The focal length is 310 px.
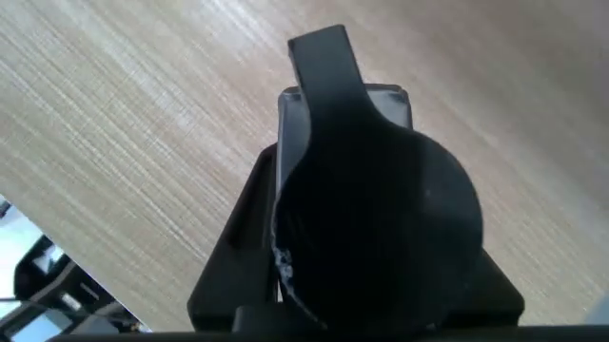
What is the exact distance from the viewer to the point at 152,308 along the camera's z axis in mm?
217

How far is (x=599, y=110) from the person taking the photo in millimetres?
228

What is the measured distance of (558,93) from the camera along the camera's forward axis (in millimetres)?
228

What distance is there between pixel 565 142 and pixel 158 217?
0.30 metres

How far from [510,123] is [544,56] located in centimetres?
5.7

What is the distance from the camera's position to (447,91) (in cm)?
22.6

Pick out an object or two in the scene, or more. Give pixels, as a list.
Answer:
- pack [392,99]

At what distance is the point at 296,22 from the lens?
0.734ft

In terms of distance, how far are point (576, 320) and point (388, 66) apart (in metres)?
0.23

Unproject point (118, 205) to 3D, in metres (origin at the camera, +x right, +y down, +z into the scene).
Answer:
(-0.130, 0.025, 0.217)

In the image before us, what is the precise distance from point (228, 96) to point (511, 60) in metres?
0.21

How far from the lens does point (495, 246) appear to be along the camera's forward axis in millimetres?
224

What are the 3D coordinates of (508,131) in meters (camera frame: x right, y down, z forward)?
(0.151, -0.028, 0.226)

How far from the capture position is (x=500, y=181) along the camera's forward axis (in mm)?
225

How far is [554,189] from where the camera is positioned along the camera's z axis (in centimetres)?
22.6
